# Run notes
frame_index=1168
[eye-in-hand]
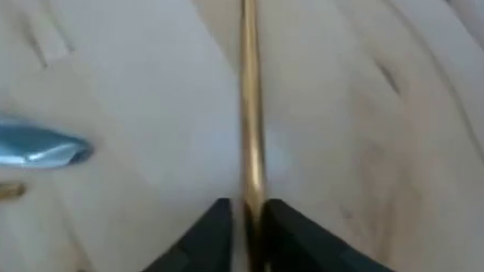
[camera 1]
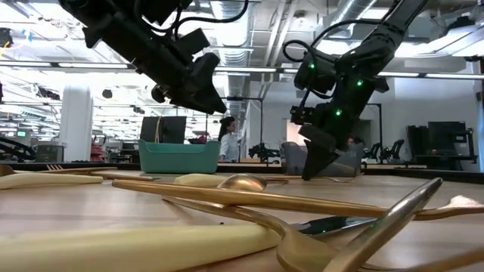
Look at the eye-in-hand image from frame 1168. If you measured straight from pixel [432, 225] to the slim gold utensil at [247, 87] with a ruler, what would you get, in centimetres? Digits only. 6.1
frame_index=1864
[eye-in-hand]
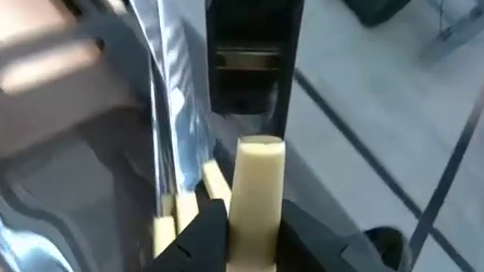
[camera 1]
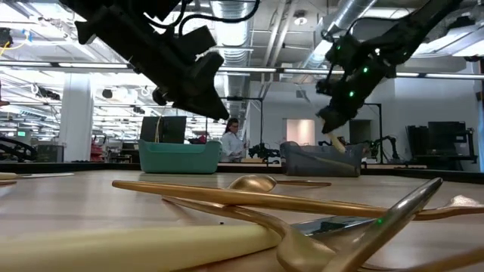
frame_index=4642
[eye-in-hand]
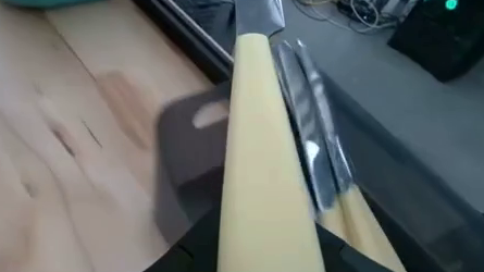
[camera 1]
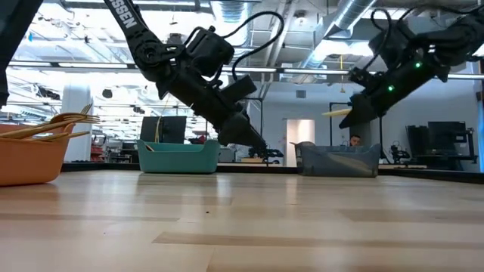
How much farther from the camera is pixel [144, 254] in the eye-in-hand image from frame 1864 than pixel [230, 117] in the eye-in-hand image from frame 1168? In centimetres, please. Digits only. 11.3
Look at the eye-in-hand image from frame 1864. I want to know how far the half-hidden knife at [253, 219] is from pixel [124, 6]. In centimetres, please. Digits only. 23.9
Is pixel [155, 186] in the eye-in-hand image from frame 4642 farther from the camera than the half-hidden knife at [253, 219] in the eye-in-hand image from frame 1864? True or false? True
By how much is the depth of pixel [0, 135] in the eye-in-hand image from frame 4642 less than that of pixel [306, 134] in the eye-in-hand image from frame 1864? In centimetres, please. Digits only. 146.2
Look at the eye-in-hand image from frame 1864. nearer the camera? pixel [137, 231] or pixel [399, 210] pixel [137, 231]
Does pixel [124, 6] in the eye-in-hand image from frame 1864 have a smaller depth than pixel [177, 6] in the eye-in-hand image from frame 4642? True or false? True
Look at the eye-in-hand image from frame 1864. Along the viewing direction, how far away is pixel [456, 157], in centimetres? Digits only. 221.9
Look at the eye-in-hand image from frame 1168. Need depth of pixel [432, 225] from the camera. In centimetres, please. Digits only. 9.4
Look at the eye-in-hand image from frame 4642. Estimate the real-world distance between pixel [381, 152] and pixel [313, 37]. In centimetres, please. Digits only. 216.3
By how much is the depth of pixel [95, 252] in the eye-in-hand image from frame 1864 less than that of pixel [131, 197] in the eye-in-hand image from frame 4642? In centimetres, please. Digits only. 4.2
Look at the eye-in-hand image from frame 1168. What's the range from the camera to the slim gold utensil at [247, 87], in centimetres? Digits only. 9.5
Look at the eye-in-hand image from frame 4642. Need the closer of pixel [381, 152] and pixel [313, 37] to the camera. pixel [381, 152]
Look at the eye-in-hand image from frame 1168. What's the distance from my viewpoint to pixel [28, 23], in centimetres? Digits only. 9.5
